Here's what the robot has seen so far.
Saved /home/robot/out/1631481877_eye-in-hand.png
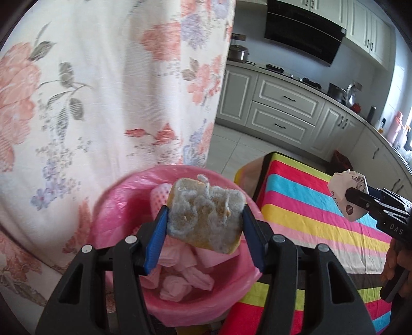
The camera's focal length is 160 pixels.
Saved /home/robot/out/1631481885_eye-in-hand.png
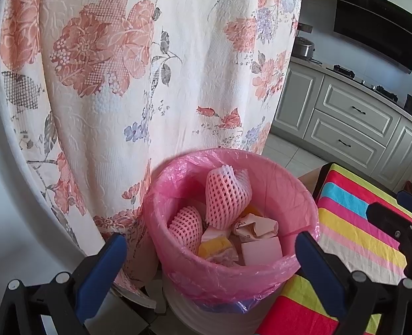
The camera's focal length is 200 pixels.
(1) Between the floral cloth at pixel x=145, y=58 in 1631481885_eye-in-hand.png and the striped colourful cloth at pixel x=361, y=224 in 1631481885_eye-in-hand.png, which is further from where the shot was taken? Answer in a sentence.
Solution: I think the striped colourful cloth.
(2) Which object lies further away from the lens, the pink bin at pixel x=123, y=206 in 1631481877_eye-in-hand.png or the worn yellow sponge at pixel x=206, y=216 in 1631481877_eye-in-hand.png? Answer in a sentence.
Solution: I think the pink bin.
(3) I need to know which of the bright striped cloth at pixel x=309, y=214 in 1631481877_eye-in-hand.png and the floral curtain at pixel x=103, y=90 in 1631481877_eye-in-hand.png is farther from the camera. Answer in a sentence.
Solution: The bright striped cloth is deeper.
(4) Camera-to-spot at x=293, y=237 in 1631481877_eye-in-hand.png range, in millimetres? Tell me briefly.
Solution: Looks like 269 millimetres.
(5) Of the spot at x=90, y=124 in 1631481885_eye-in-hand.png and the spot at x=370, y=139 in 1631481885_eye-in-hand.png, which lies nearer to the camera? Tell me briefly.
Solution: the spot at x=90, y=124 in 1631481885_eye-in-hand.png
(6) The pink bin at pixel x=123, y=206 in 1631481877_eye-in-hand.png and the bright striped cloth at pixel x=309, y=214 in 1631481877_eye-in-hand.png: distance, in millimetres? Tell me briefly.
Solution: roughly 398 millimetres
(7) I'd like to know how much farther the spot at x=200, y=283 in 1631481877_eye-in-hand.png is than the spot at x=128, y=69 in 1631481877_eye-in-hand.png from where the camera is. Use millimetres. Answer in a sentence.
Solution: My estimate is 82 millimetres.
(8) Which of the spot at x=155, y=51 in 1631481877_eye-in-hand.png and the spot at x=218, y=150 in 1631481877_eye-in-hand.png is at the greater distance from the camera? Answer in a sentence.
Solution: The spot at x=218, y=150 in 1631481877_eye-in-hand.png is further away.
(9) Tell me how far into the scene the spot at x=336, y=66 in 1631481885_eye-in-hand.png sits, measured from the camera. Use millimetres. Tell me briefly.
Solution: 1373 millimetres, roughly.
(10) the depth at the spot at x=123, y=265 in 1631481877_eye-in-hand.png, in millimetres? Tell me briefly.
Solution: 54 millimetres, roughly.
